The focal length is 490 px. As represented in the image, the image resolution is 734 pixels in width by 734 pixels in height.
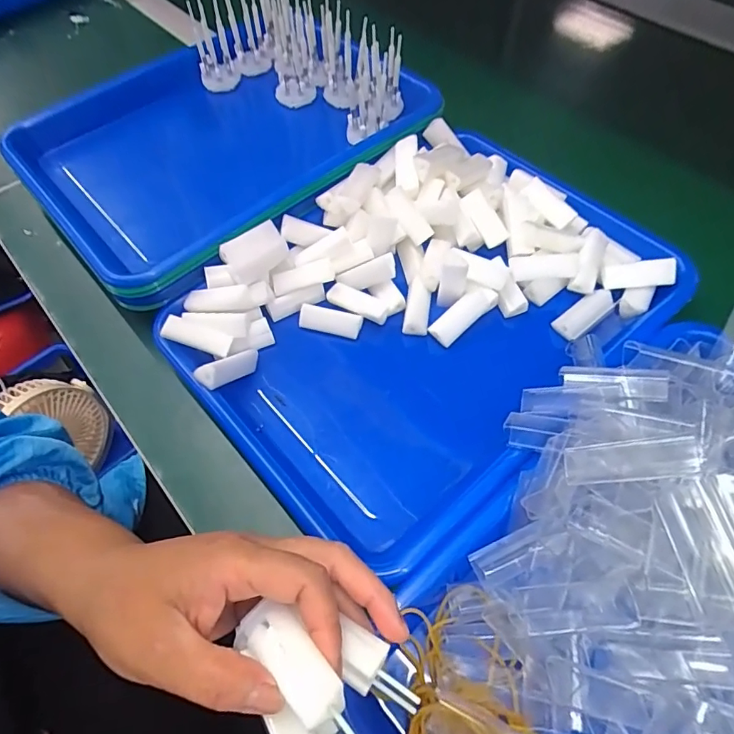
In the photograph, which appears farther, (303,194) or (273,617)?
(303,194)

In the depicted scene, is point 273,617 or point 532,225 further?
point 532,225

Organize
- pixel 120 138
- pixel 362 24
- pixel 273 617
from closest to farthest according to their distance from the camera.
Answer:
pixel 273 617
pixel 362 24
pixel 120 138

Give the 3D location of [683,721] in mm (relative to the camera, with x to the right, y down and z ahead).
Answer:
(146, 164, 233)

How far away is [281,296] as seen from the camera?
36.8 centimetres

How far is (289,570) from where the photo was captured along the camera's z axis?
20.1 centimetres

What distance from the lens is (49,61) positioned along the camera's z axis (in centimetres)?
61.7

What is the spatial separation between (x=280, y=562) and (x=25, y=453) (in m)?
0.199

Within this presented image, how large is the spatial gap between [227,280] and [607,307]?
0.275m

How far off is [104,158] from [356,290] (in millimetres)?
304

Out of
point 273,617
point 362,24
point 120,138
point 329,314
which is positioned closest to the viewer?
point 273,617

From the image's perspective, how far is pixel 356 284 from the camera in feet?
1.243

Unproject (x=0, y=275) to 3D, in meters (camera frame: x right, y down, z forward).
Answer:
(-0.586, -0.146, 0.760)

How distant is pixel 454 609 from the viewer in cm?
27.2

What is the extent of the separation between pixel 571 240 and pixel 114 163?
43.2 centimetres

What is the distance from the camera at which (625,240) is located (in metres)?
0.386

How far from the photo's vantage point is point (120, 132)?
46.9 cm

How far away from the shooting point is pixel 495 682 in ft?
0.837

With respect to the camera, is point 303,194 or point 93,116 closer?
point 303,194

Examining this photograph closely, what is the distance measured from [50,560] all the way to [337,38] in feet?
1.605

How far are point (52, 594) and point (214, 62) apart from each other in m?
0.474

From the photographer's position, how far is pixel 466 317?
0.363 metres

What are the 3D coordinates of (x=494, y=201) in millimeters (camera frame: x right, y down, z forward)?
(101, -131, 396)
